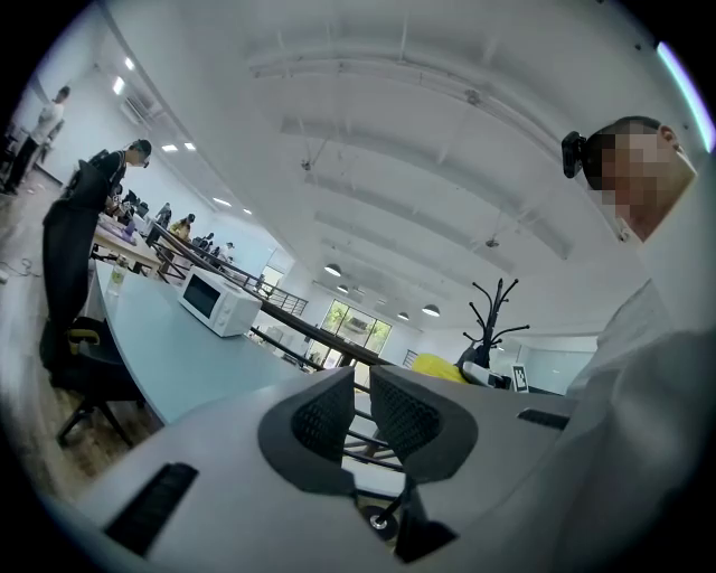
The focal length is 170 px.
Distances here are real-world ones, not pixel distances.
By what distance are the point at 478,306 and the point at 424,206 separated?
416.7cm

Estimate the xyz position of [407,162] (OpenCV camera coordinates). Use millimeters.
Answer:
(716, -1808, 2144)

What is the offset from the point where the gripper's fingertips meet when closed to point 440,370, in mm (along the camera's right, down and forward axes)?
(125, 90, 136)

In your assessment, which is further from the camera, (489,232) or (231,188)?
(489,232)

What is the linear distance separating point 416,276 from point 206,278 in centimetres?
570.1

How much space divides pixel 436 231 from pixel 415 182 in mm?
1200

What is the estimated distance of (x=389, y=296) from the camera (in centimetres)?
696.3

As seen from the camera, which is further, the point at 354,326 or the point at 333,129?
the point at 354,326

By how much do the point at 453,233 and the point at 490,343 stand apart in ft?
11.044

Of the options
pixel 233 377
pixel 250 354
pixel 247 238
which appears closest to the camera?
pixel 233 377

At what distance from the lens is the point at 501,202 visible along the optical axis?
2.003m

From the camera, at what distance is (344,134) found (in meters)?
2.214

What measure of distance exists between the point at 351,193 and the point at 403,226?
1476mm

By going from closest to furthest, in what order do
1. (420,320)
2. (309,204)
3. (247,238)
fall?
1. (309,204)
2. (247,238)
3. (420,320)

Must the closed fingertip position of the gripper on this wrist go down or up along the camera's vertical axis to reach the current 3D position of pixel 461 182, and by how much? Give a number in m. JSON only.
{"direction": "up", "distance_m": 1.565}

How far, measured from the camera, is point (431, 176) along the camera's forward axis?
2428mm

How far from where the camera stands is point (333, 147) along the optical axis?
2.594 meters

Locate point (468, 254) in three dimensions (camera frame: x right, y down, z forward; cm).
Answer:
(266.4, -73.3, 370.3)

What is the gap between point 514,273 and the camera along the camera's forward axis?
3352 millimetres

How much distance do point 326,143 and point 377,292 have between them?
5.552m

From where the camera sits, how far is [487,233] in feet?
9.492

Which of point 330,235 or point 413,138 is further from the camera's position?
point 330,235

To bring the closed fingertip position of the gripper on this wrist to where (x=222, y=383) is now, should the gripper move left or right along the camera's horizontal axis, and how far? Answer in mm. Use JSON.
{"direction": "left", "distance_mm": 487}

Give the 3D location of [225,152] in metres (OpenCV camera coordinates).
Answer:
(-1.980, -1.950, 1.715)

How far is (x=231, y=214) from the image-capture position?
5.591 metres

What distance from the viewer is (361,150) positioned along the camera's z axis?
2314 millimetres

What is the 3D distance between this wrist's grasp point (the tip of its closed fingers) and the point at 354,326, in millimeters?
6832
